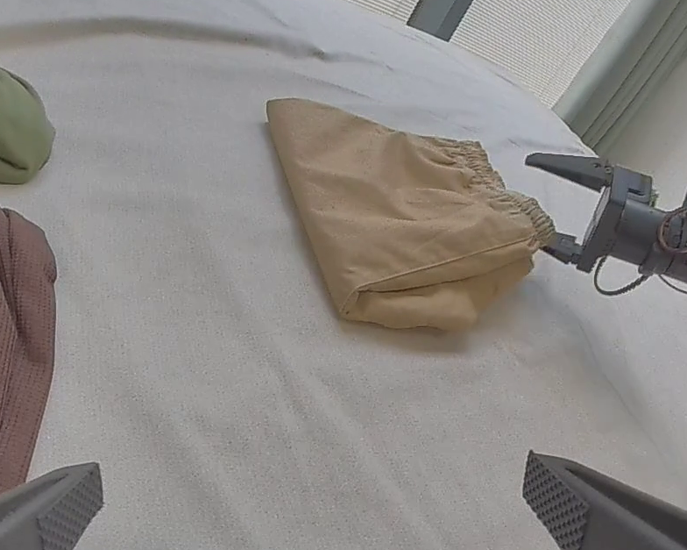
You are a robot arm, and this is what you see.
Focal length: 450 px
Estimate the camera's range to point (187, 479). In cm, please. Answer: Somewhere near 20.1 cm.
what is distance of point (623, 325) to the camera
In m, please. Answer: Estimated at 0.521 m.
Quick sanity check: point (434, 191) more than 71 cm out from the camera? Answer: No.
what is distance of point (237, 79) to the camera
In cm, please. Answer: 47.6 cm.
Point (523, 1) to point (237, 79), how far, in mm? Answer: approx 1359 mm
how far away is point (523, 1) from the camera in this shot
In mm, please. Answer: 1357 mm or so.
